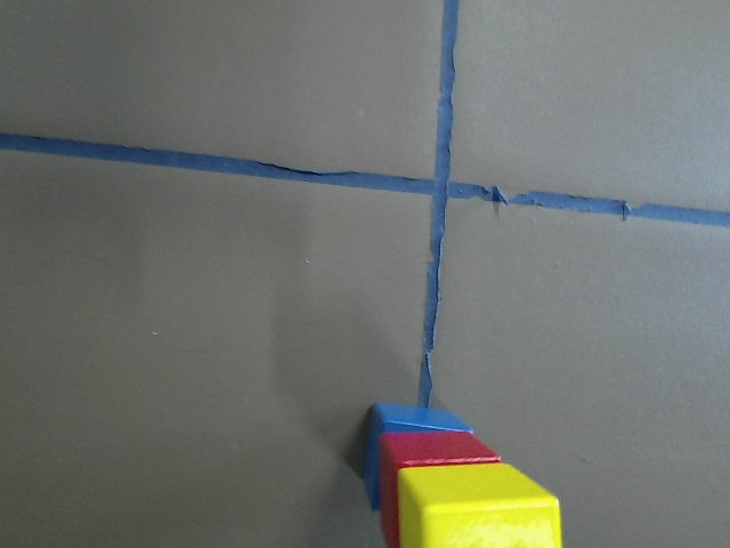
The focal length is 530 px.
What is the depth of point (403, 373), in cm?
33.3
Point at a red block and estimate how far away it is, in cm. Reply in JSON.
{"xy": [404, 450], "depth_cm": 24.5}
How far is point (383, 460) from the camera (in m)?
0.257
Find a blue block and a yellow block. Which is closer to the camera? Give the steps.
Blue block: at (389, 417), depth ≈ 29.0 cm
Yellow block: at (457, 505), depth ≈ 19.2 cm
Comparison: 19.2 < 29.0
Closer to the camera: yellow block
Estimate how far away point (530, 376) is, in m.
0.341
